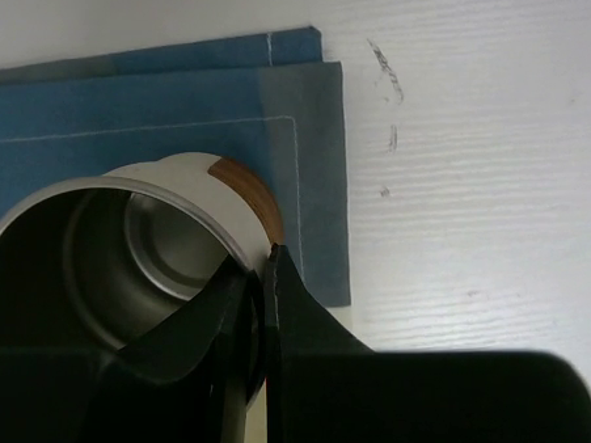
Query: Need depth of point column 194, row 113 from the camera.
Result: About 8.3 inches.
Query: what is distance of point column 311, row 110 to the camera
Result: About 8.3 inches.
Query: Point column 32, row 228 is how far from the camera?
Result: About 6.1 inches.
Query: How far are point column 311, row 110 and point column 467, row 32 from each other?
Result: About 2.7 inches.
Query: How far away does point column 355, row 186 sit from the point where this was shot?
Result: About 8.7 inches.
Query: Let me know the depth of point column 467, row 32.
Result: About 8.0 inches.
Query: camera to point column 440, row 247 distance pls
Result: About 8.9 inches.
Query: Quick check: how far is point column 245, row 233 from point column 32, row 228?
Result: About 2.6 inches.
